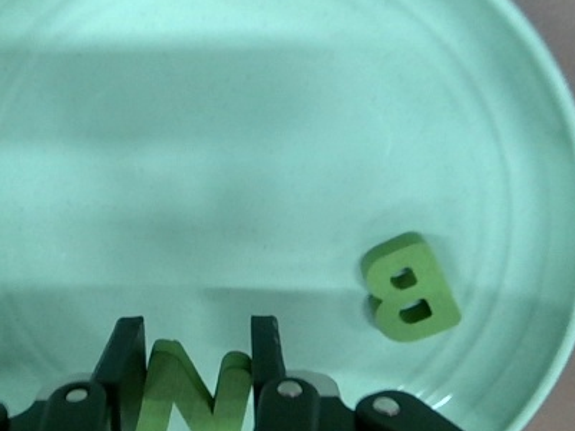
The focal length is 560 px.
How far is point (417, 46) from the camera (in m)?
0.153
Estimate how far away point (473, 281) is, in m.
0.166
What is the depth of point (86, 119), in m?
0.168
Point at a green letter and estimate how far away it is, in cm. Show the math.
Pixel: (215, 415)
Endpoints: (146, 390), (244, 411)
Size in pixels = sqrt((244 - 146)^2 + (411 - 390)^2) = 100 px
Physical size ≈ 2.7 cm
Depth = focal length * physical size / size in pixels = 560 * 2.7 / 100 = 15.1 cm
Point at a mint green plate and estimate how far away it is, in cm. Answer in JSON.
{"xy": [211, 85], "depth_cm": 16.3}
